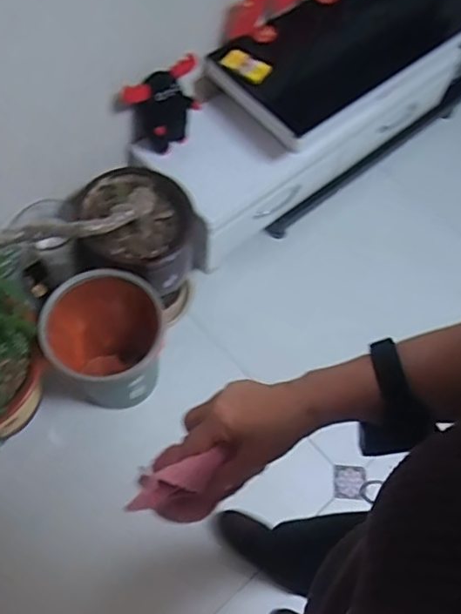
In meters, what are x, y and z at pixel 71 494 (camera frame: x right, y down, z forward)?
(-0.469, 0.551, 1.605)

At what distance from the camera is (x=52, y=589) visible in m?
1.492

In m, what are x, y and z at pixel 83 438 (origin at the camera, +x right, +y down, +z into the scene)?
(-0.436, 0.390, 1.625)

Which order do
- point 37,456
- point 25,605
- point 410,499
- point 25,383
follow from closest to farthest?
point 410,499 < point 25,383 < point 25,605 < point 37,456

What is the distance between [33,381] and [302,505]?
2.392 feet

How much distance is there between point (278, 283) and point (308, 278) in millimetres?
111

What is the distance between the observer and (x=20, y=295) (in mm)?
1358

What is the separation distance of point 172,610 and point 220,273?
3.160ft

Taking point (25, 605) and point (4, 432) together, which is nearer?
point (4, 432)

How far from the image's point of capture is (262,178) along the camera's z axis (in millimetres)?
1619

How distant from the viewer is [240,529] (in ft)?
4.113

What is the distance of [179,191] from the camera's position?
1418mm

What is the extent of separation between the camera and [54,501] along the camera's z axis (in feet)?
5.215

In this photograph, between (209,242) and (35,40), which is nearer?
(35,40)

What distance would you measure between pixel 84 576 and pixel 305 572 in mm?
689

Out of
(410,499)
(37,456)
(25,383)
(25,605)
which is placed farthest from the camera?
(37,456)

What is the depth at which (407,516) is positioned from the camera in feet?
1.206

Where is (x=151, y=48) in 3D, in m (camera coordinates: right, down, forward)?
(-0.189, -0.610, 1.366)

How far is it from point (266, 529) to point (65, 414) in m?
0.703

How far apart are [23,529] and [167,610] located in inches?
18.31

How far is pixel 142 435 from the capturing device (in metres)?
1.643

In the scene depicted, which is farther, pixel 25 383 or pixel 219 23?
pixel 219 23

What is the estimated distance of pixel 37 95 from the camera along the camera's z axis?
1407 millimetres
